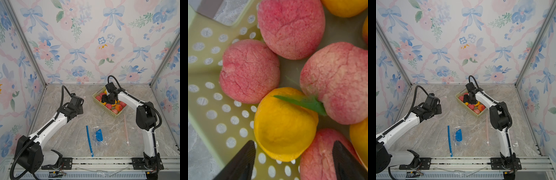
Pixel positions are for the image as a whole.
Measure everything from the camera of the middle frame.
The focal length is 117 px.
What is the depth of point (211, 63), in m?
0.123
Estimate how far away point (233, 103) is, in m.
0.130
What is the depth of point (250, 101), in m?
0.122
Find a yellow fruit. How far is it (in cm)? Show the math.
Location: (285, 124)
Edges: (261, 101), (308, 146)
Apparent size = sqrt((308 - 261)^2 + (146 - 101)^2) = 65 px
True size: about 5.8 cm
Distance = focal length * true size / apparent size = 117 * 5.8 / 65 = 10.4 cm
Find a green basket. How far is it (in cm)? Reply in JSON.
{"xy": [195, 70], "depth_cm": 11.5}
